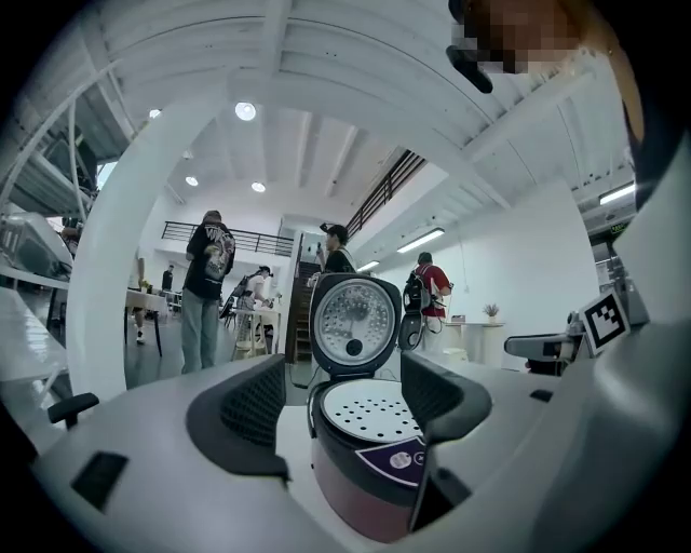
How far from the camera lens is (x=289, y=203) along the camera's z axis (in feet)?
18.677

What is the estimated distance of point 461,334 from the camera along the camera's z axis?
2.104m

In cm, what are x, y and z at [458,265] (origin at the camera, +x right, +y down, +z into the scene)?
(201.6, -20.2, 258.5)

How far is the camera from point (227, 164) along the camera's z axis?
13.147ft

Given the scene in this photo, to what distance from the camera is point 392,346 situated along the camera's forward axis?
1.445 feet

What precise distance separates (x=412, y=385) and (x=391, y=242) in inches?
151.45

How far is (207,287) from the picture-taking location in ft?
3.520

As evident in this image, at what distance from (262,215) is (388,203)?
15.448 ft

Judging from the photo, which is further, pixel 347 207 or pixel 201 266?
pixel 347 207

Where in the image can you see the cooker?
(371, 459)

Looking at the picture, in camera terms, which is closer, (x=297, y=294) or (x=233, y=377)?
(x=233, y=377)

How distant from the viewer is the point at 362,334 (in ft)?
1.401

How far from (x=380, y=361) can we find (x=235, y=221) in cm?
649.0

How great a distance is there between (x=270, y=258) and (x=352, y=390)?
18.677ft

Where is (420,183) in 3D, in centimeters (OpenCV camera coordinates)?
(103.2, -129.0, 195.9)

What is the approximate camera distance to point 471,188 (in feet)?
5.994

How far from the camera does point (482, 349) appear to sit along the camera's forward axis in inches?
67.63

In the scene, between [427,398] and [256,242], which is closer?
[427,398]
